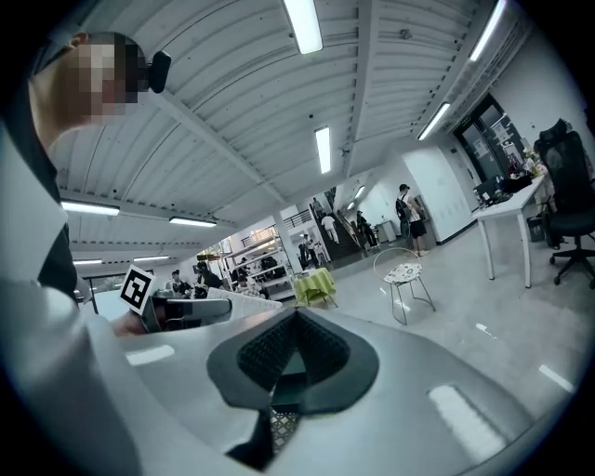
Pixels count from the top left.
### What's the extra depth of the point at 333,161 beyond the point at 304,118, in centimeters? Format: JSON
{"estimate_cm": 142}

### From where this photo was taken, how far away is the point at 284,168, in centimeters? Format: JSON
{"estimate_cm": 278}

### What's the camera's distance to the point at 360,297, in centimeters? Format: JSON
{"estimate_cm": 223}

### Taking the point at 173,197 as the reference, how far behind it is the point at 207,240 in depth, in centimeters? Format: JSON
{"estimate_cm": 237}

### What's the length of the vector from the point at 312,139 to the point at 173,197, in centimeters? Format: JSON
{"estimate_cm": 277}

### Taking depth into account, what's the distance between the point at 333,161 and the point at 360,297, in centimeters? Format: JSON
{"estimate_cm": 303}

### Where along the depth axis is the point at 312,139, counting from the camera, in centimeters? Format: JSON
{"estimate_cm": 219}

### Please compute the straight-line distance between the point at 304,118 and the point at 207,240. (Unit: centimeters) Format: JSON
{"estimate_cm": 462}

